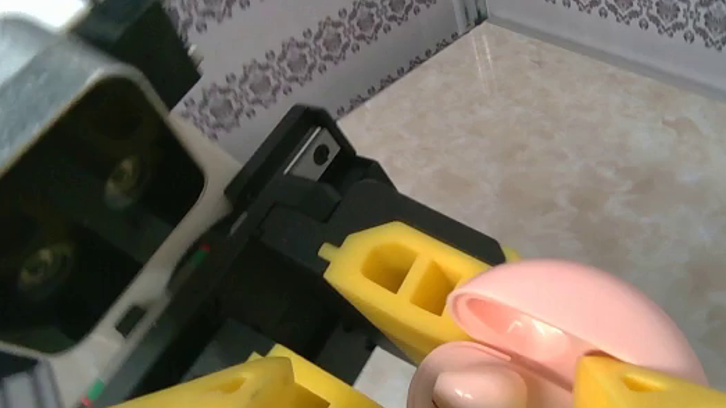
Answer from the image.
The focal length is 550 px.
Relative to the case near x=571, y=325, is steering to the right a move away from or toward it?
Toward.
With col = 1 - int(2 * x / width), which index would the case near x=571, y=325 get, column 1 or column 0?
Column 0.
